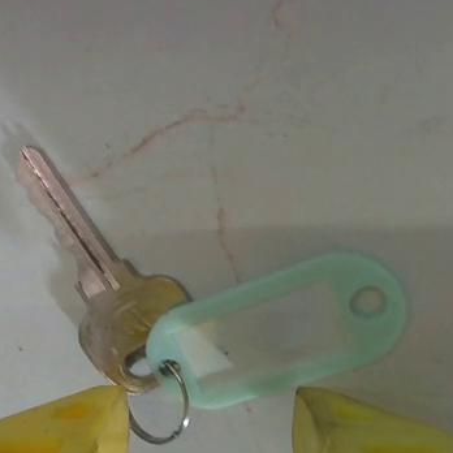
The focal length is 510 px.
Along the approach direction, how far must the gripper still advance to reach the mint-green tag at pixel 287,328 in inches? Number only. 0.3
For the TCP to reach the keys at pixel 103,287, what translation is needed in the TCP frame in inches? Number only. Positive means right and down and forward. (-0.8, -0.6, 0.7)
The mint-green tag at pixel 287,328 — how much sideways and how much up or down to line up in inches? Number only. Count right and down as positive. (0.6, -0.5)
